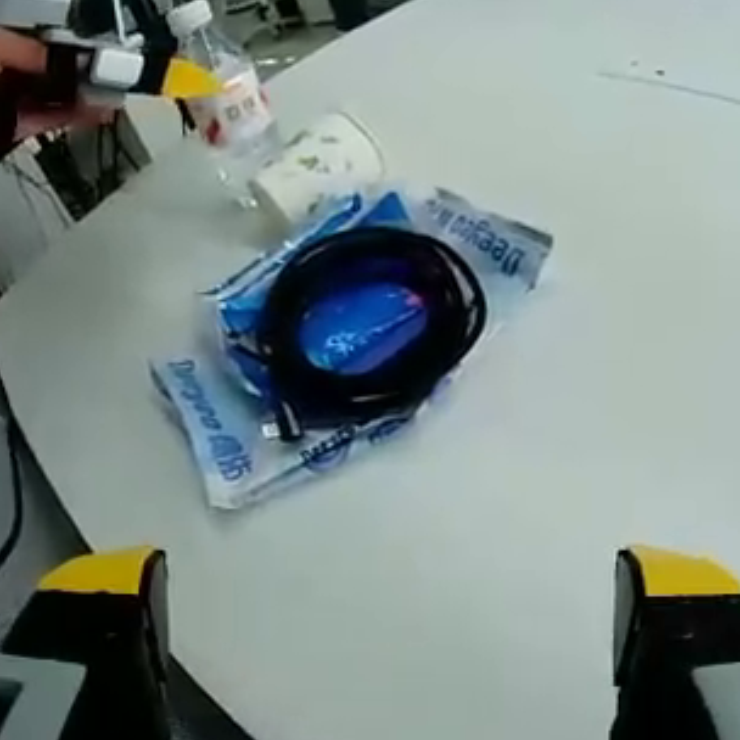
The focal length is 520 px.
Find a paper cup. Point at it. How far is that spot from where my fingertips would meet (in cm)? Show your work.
Where the fingertips would meet: pixel (421, 534), depth ≈ 12.8 cm
Paper cup: pixel (329, 164), depth ≈ 33.3 cm
Ahead = object depth − fingertip depth = 33.3 − 12.8 = 20.5 cm
Right of the fingertips ≈ -4.4 cm
Down from the fingertips ≈ -16.3 cm
Distance = √(ahead² + right² + down²) = √(20.5² + (-4.4)² + (-16.3)²) = 26.6 cm
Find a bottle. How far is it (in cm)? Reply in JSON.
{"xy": [237, 122], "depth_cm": 35.3}
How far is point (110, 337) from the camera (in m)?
0.35
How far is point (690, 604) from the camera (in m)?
0.07
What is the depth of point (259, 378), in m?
0.24
